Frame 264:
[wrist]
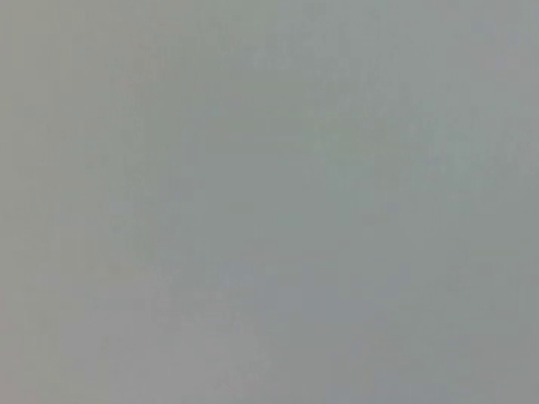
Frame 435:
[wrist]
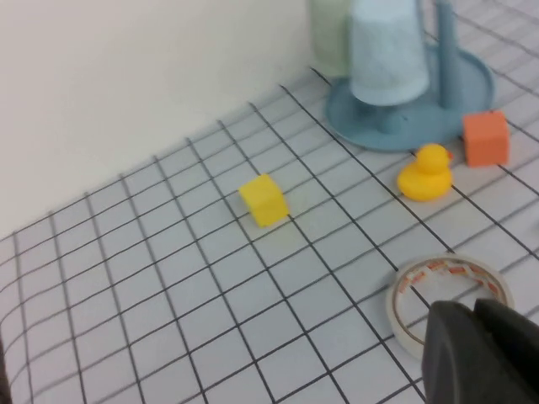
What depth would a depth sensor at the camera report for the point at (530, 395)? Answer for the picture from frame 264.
Around 489 mm.
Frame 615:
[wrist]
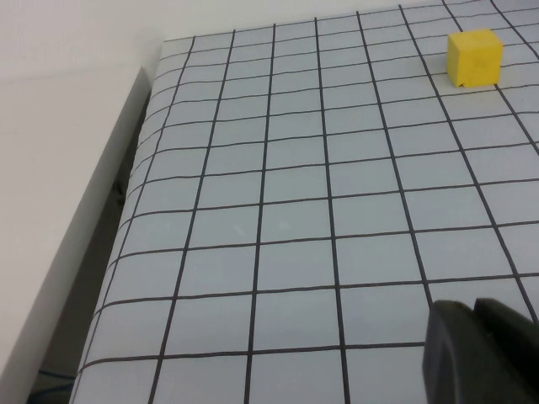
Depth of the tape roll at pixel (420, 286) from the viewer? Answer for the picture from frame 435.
The tape roll at pixel (420, 286) sits about 437 mm away.
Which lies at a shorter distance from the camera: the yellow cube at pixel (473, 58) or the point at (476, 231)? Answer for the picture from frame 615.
Pretty sure it's the point at (476, 231).
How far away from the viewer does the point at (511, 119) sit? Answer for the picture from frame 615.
399 mm, roughly.
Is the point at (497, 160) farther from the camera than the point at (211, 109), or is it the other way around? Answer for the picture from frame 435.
The point at (211, 109), it's more distant.
